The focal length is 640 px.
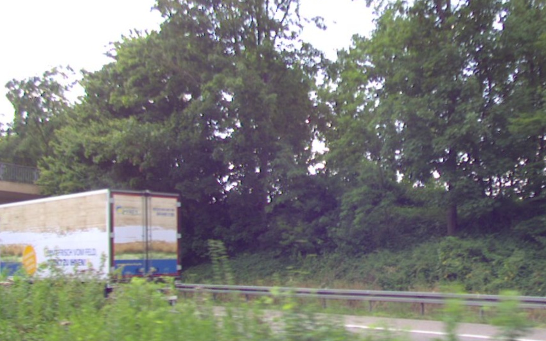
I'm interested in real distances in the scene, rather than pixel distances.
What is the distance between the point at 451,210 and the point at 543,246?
4.43 m

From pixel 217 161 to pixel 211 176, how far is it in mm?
1536

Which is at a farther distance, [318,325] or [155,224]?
[155,224]

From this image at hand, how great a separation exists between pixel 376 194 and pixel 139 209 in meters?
10.6

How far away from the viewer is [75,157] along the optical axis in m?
35.2

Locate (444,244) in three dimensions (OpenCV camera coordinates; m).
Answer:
(6.00, 2.51, 21.87)

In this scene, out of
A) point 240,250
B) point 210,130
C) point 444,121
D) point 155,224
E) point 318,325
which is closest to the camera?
point 318,325

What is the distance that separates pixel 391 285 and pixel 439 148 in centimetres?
502

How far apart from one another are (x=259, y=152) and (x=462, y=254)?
11.2 meters

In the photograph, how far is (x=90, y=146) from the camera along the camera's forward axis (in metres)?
32.8

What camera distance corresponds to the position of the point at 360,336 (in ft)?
47.6

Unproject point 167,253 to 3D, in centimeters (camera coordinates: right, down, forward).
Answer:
(-315, 249, 1974)

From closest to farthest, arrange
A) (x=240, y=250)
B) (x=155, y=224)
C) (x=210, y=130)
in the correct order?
(x=155, y=224), (x=210, y=130), (x=240, y=250)

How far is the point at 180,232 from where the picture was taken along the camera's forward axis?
20.1 metres

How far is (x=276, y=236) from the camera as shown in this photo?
29.6 meters

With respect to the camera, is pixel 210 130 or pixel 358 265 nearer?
pixel 358 265

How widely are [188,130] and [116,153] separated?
5216 millimetres

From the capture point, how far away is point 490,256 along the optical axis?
2074 cm

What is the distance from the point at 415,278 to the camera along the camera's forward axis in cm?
2260

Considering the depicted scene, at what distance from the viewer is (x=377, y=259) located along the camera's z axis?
2479cm

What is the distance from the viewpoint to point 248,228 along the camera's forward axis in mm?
31084

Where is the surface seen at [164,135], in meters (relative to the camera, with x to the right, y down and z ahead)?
(-4.80, -1.45, 29.73)

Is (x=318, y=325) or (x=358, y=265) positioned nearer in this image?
(x=318, y=325)
